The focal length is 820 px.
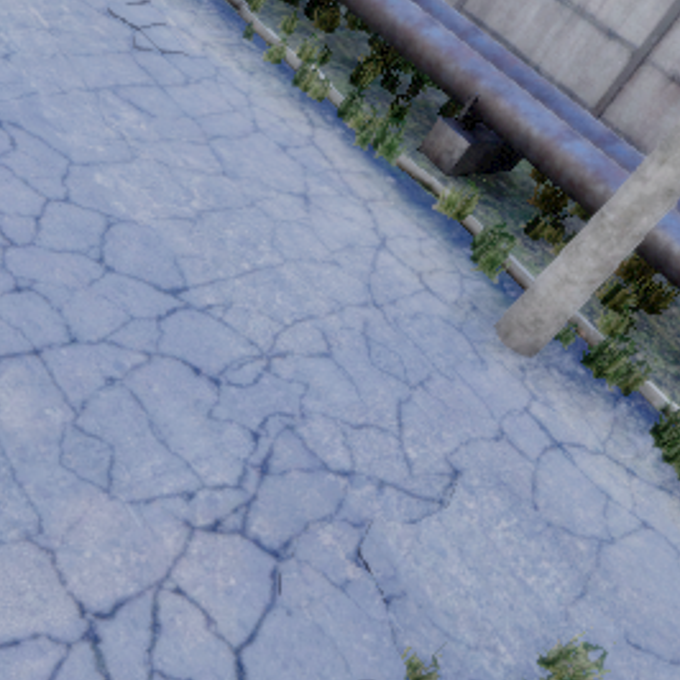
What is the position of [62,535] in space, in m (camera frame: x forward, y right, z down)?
(4.44, -1.58, 1.11)

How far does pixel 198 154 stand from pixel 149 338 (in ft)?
9.62

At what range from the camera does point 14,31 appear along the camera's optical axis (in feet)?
26.7

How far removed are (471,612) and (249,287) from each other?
10.1 ft

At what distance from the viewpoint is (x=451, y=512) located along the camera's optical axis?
6.16 meters

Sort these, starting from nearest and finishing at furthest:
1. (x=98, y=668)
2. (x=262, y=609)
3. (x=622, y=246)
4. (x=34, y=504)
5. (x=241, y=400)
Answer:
1. (x=98, y=668)
2. (x=34, y=504)
3. (x=262, y=609)
4. (x=241, y=400)
5. (x=622, y=246)

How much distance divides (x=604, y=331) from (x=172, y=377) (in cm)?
563

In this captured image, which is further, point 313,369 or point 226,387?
point 313,369

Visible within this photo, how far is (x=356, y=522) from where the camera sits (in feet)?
18.7

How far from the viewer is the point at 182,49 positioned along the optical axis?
9.70 metres

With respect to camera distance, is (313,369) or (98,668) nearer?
(98,668)

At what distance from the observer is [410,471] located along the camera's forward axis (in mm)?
6374

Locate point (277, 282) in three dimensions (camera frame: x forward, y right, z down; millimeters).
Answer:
(7269, -594, -516)

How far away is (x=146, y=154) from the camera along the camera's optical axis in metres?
7.71

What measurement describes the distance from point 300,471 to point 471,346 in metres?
2.90

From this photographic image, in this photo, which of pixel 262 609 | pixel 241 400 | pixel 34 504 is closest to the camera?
pixel 34 504

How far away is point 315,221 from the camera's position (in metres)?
8.37

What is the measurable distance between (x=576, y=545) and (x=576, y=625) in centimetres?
81

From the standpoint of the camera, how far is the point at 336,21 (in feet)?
41.1

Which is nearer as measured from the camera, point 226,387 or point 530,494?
point 226,387

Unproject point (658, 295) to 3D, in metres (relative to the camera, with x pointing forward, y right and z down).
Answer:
(10.86, 3.75, -0.56)

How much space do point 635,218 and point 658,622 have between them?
128 inches

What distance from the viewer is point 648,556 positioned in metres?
7.13
